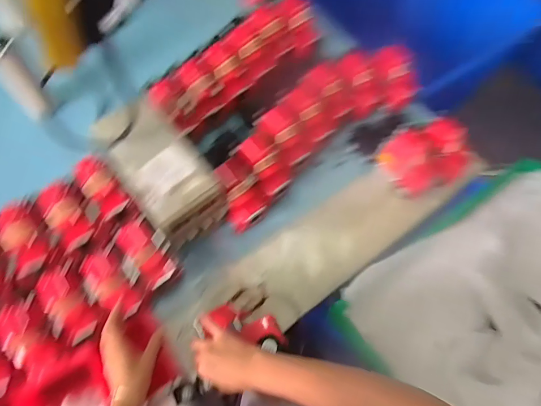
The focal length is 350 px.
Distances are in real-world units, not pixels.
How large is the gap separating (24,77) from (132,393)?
756 millimetres

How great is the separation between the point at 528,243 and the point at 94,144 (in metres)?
0.91

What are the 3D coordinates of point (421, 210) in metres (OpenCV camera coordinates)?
(0.317, 0.015, 0.777)

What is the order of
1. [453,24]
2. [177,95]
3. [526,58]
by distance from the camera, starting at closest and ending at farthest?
1. [177,95]
2. [453,24]
3. [526,58]

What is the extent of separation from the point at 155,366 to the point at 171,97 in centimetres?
51.1

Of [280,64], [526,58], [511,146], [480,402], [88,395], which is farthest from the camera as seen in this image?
[511,146]

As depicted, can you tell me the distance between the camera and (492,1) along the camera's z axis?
114.8cm

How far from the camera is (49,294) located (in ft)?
1.85

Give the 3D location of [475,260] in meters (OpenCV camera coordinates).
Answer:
(0.369, 0.104, 0.678)

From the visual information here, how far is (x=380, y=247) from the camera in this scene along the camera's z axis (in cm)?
75.5

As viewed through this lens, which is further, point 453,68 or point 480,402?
point 453,68

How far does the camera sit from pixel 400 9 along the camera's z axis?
1.15m

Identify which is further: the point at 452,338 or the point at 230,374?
the point at 452,338

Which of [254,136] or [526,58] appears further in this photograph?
[526,58]

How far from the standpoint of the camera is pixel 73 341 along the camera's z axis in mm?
560

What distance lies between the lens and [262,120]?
71.1 centimetres

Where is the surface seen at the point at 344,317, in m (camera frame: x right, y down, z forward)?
(0.128, 0.202, 0.631)

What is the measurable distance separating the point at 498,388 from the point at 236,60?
786 millimetres

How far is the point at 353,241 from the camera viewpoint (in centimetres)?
74.9

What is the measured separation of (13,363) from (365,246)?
2.230 feet

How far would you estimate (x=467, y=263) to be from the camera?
67.7 centimetres

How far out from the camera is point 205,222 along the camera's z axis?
0.67m

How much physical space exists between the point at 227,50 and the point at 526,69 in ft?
6.56
